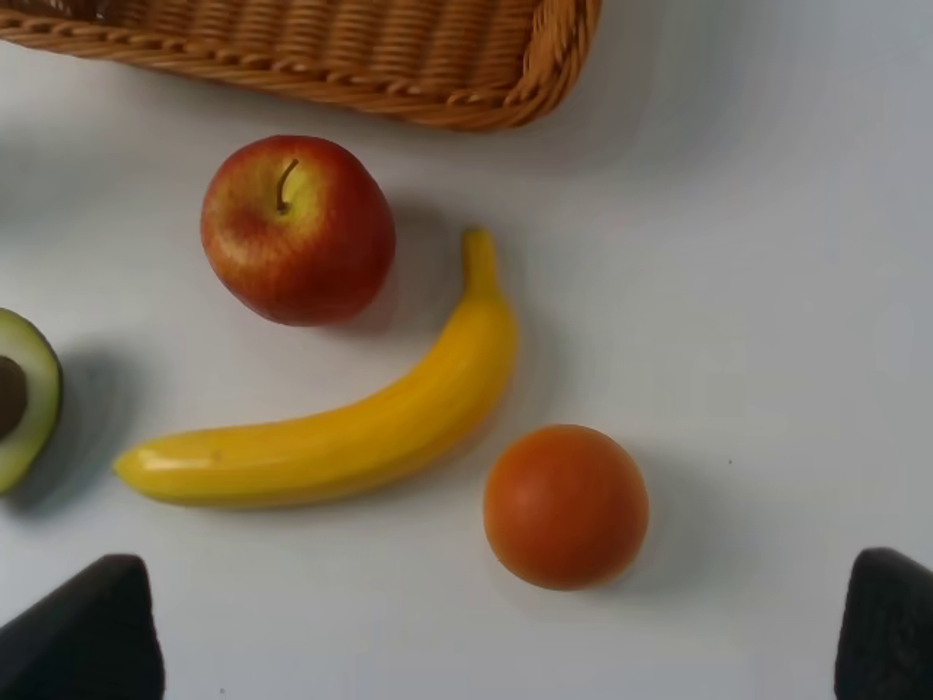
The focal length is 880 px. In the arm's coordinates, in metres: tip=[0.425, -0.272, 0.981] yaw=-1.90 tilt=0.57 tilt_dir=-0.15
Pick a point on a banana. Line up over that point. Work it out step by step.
Banana: pixel (347, 451)
Where the gripper would land: (542, 532)
Offset right in the image ≈ -0.079 m
Offset up in the image ≈ 0.032 m
Image right, in the arm's axes = (cos(yaw), sin(yaw)) = (cos(-1.90), sin(-1.90)) = (-0.323, -0.946)
Image up, in the arm's axes = (-sin(yaw), cos(yaw)) = (0.946, -0.323)
Move = offset right · image right + offset up · image up = -0.079 · (-0.323, -0.946) + 0.032 · (0.946, -0.323) = (0.056, 0.064) m
New position = tip + move = (0.425, -0.272) + (0.056, 0.064) = (0.481, -0.208) m
Length of the move = √(0.056² + 0.064²) = 0.085 m
Lined up before the move (within 0.02 m)? 0.085 ≥ 0.02, so no
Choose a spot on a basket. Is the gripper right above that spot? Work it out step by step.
Basket: pixel (448, 64)
Where the gripper would land: (542, 532)
Offset right in the image ≈ -0.041 m
Offset up in the image ≈ 0.218 m
Image right, in the arm's axes = (cos(yaw), sin(yaw)) = (cos(-1.90), sin(-1.90)) = (-0.323, -0.946)
Image up, in the arm's axes = (-sin(yaw), cos(yaw)) = (0.946, -0.323)
Move = offset right · image right + offset up · image up = -0.041 · (-0.323, -0.946) + 0.218 · (0.946, -0.323) = (0.219, -0.032) m
New position = tip + move = (0.425, -0.272) + (0.219, -0.032) = (0.644, -0.304) m
Length of the move = √(0.219² + (-0.032)²) = 0.221 m
Lined up (within 0.02 m)? 0.221 ≥ 0.02, so no
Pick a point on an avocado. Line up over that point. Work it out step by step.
Avocado: pixel (31, 368)
Where the gripper would land: (542, 532)
Offset right in the image ≈ -0.219 m
Offset up in the image ≈ 0.071 m
Image right, in the arm's axes = (cos(yaw), sin(yaw)) = (cos(-1.90), sin(-1.90)) = (-0.323, -0.946)
Image up, in the arm's axes = (-sin(yaw), cos(yaw)) = (0.946, -0.323)
Move = offset right · image right + offset up · image up = -0.219 · (-0.323, -0.946) + 0.071 · (0.946, -0.323) = (0.138, 0.184) m
New position = tip + move = (0.425, -0.272) + (0.138, 0.184) = (0.563, -0.088) m
Length of the move = √(0.138² + 0.184²) = 0.230 m
Lined up before the move (within 0.02 m)? 0.230 ≥ 0.02, so no
